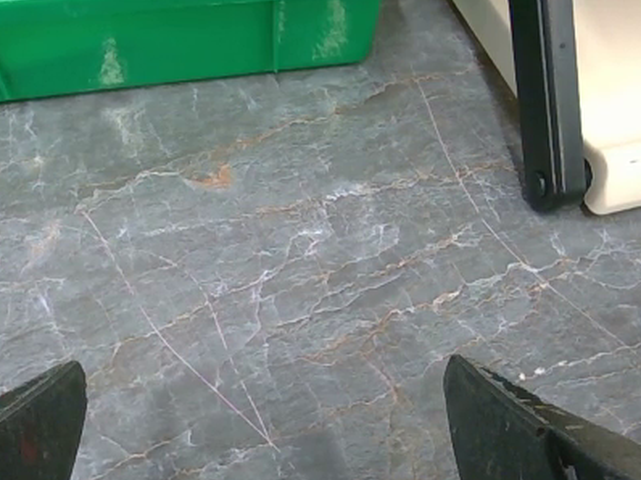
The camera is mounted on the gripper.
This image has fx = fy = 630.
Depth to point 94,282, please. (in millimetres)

around 243 mm

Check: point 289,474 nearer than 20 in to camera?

yes

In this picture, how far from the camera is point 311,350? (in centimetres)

around 23.3 cm

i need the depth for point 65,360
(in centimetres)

around 22.3 cm

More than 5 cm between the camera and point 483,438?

yes

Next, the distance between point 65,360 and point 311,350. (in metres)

around 0.091 m

